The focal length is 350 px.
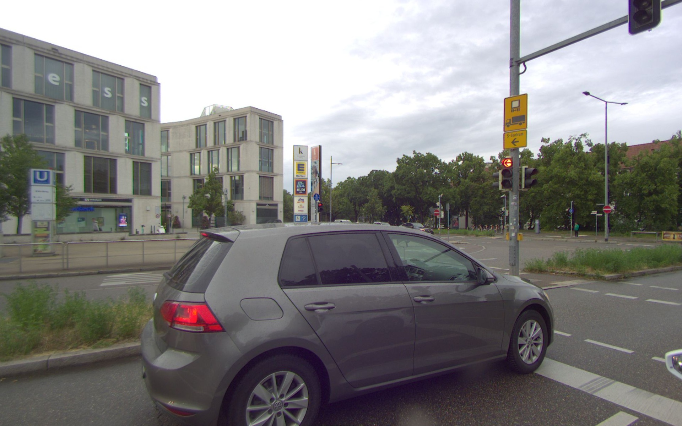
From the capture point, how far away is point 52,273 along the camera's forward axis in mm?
10727

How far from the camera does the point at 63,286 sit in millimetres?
8769

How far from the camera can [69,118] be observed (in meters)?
31.7

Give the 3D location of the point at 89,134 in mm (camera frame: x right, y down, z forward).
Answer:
(-29937, -9201, 41172)

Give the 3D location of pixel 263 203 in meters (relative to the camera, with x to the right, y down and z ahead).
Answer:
(-11.54, -1.71, 50.24)

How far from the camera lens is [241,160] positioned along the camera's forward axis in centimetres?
4866

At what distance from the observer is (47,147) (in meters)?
30.5

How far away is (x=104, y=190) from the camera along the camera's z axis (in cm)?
3423

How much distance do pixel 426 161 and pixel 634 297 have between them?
186ft

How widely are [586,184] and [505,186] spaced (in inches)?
747

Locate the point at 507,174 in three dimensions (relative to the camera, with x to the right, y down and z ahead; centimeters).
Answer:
(2541, -606, 5424)

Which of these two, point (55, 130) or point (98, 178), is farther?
point (98, 178)

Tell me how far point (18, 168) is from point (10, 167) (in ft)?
1.14

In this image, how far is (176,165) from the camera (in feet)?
183

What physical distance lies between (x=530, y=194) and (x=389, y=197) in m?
28.6

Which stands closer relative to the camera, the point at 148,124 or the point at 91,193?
the point at 91,193

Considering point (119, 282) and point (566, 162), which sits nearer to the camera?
point (119, 282)

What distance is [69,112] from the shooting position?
31.7 metres

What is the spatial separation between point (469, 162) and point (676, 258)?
59.9m

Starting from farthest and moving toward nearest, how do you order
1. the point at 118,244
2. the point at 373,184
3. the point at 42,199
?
the point at 373,184, the point at 118,244, the point at 42,199

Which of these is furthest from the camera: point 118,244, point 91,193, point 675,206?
point 675,206

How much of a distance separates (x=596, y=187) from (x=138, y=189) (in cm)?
5828

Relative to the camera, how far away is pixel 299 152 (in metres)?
39.3
